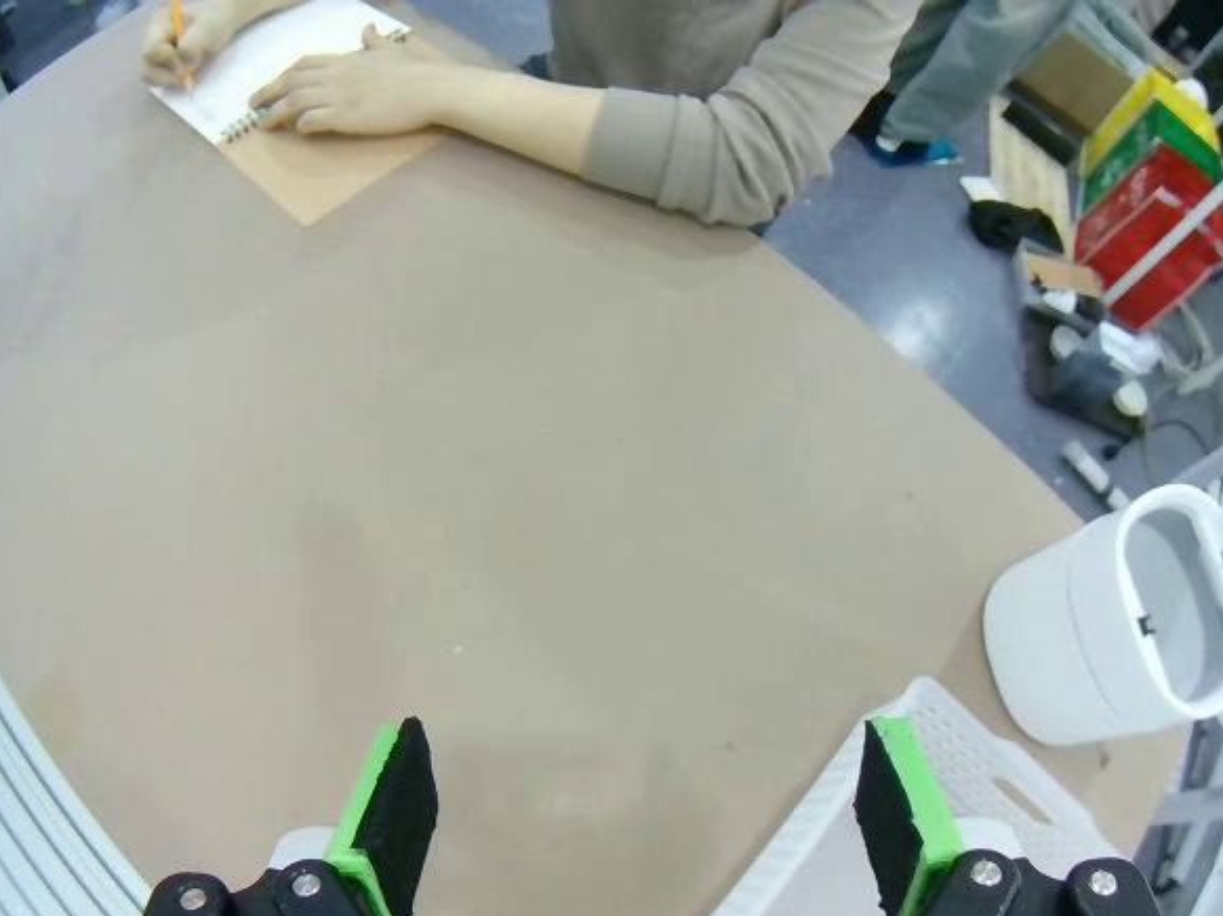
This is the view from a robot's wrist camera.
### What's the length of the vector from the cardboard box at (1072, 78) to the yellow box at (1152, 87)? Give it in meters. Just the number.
0.326

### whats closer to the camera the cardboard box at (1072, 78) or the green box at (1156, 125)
green box

